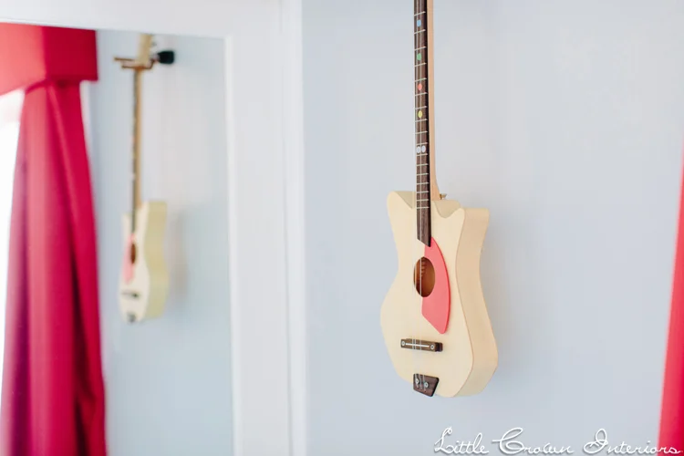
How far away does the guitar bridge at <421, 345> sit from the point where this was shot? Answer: I'd estimate 5.5 ft.
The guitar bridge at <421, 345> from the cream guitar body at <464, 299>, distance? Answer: Roughly 0.3 ft in a straight line.
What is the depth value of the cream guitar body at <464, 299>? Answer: Roughly 5.3 ft from the viewpoint.
